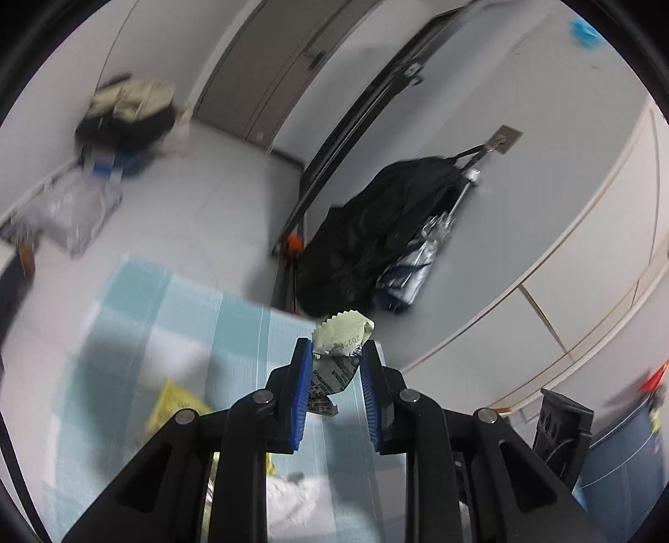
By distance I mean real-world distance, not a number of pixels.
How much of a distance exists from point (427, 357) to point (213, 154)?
178.2 cm

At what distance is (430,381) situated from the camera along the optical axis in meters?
0.568

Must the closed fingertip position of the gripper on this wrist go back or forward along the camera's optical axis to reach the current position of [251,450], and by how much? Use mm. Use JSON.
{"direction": "back", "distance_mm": 81}

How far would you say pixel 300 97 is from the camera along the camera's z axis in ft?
5.849

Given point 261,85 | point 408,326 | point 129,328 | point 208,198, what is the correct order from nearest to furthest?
point 129,328 < point 408,326 < point 208,198 < point 261,85

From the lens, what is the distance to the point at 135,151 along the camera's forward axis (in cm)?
68.3

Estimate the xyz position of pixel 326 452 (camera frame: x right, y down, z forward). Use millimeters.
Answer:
(-8, 198, 256)

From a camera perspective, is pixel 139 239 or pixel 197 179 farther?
pixel 197 179

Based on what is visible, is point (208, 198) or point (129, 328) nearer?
point (129, 328)

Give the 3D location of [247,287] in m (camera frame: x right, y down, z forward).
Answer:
(-0.323, 0.009, 0.934)

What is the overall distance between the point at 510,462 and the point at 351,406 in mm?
307

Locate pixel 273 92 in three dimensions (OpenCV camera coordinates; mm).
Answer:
(-516, -1662, 1717)

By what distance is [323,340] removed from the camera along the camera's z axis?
11.8 centimetres

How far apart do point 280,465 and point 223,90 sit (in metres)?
2.520

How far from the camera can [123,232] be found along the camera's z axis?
0.699 m

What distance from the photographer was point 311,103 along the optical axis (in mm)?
1832

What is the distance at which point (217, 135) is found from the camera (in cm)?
175.0

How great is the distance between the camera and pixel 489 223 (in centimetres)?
40.1

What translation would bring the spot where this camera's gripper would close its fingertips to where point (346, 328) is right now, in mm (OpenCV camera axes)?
(6, -14, -12)

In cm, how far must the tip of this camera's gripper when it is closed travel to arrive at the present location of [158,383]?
19.7

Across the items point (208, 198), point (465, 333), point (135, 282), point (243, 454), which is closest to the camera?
point (243, 454)

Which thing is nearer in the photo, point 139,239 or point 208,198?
point 139,239

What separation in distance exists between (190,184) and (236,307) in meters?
1.149

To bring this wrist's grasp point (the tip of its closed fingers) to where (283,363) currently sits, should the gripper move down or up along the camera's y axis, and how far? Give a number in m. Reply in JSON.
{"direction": "down", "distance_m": 0.065}

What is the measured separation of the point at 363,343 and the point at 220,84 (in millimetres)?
2496

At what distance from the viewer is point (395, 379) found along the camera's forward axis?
89mm

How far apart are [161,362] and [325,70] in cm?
236.0
